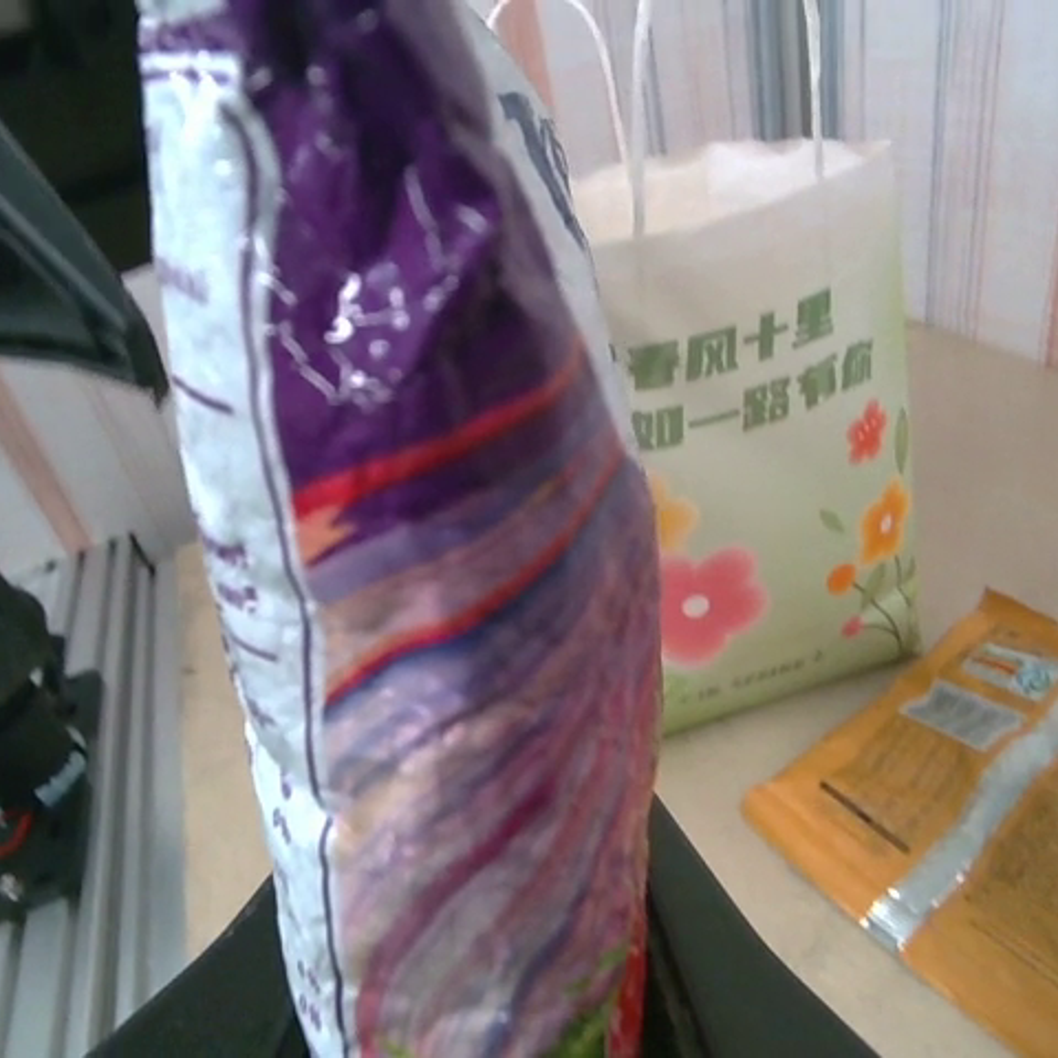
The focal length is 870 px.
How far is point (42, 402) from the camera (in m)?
0.751
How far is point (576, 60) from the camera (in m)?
0.750
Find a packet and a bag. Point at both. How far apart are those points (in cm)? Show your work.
Packet: at (992, 816), depth ~ 35.0 cm
Bag: at (757, 314), depth ~ 32.3 cm
Difference in the image plane ~ 22.3 cm
Depth difference = 35.0 - 32.3 = 2.7 cm
Straight-line distance = sqrt(difference in the image plane**2 + depth difference**2) = sqrt(22.3**2 + 2.7**2) = 22.5 cm
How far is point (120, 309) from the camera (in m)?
0.142
